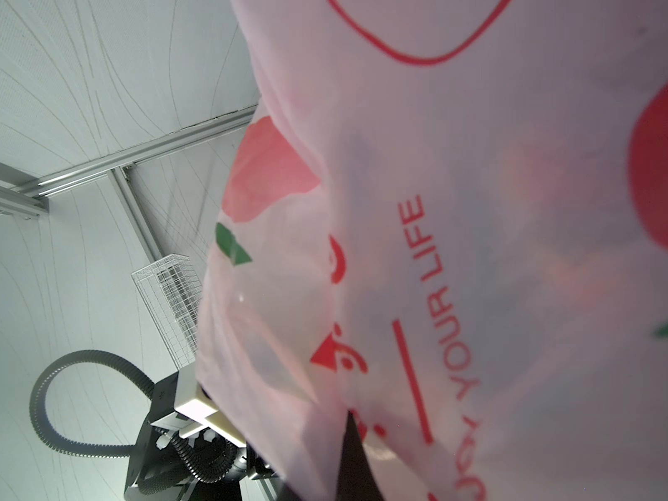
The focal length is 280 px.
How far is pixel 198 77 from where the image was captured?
1.795 feet

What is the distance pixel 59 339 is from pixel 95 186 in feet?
1.070

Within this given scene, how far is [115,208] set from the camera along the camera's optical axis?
0.646 m

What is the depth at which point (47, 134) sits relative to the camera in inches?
19.19

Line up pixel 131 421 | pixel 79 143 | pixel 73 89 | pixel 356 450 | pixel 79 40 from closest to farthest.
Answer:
pixel 356 450 → pixel 79 40 → pixel 73 89 → pixel 79 143 → pixel 131 421

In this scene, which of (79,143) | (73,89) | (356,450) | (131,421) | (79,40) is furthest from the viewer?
(131,421)

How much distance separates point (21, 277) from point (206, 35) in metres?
0.614

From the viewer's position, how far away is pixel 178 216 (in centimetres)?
69.2

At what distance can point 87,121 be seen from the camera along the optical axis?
0.506 meters

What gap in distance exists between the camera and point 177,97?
56.7 cm

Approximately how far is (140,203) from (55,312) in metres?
0.280

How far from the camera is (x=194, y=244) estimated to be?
699mm

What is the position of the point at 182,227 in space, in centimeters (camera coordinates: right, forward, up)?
(-38.1, 69.4, 5.4)

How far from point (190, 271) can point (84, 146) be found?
32.1 centimetres

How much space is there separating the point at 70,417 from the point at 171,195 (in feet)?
1.637

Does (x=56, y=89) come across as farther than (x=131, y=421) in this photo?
No

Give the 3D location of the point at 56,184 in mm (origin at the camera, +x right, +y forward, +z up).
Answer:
(-613, 599, 137)

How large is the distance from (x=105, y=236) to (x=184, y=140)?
0.279 m

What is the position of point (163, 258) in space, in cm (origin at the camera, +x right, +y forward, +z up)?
(-40.0, 64.8, -1.7)

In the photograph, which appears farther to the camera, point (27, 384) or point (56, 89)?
point (27, 384)

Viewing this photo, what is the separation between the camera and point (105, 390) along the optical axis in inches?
24.18

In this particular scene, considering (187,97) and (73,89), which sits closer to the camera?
(73,89)

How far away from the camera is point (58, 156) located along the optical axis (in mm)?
550
